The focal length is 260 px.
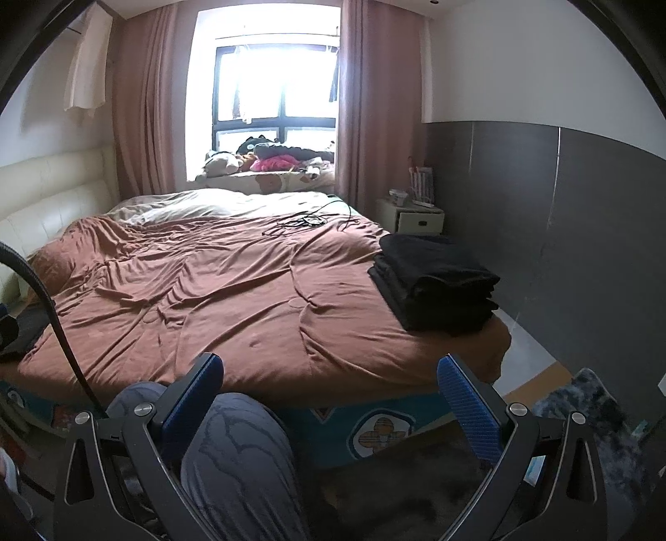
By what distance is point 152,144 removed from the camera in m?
1.175

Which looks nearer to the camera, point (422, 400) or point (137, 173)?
point (422, 400)

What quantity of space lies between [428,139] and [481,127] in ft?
1.681

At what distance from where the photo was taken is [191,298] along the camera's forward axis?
0.479 metres

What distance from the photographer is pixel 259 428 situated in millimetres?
267

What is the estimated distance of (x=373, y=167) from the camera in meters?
1.600

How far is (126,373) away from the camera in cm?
30.7

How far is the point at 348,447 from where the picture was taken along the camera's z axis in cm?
41.2

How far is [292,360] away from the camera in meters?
0.366

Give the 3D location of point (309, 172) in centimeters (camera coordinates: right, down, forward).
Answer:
(-12.1, -69.4, 156.4)

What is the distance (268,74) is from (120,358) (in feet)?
7.706

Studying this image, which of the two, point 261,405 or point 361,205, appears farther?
point 361,205

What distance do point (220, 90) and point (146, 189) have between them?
1.120 m

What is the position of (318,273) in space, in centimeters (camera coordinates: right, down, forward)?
(-2.4, -1.9, 60.4)

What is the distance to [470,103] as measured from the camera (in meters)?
1.112

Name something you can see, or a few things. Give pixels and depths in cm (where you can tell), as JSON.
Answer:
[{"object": "rumpled brown cover", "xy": [225, 291], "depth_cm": 51.6}, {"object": "dark rug", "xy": [612, 431]}, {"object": "white nightstand", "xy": [416, 217], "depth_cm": 153.8}]

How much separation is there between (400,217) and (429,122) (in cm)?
79.8
